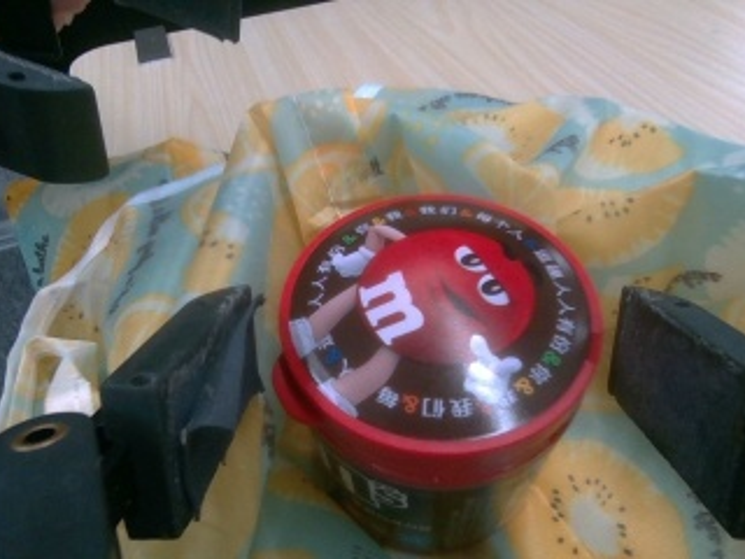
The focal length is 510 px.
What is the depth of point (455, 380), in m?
0.090
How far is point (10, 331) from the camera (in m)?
0.973
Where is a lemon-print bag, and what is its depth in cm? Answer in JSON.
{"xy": [708, 220], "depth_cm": 11.8}
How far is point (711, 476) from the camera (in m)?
0.070
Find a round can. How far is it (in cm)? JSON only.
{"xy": [441, 315], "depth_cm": 9.7}
